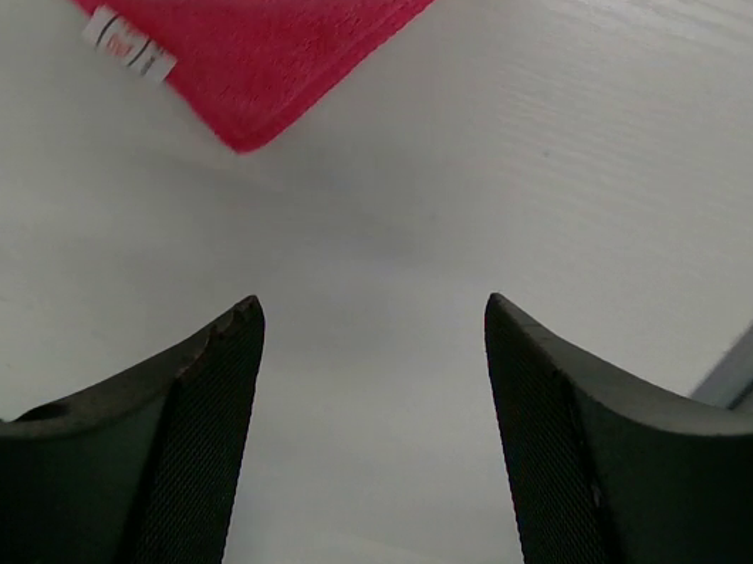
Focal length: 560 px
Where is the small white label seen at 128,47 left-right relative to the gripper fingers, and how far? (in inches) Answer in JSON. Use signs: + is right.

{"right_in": -3.0}

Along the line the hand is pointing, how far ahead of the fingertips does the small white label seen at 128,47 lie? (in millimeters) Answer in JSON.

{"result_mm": 74}

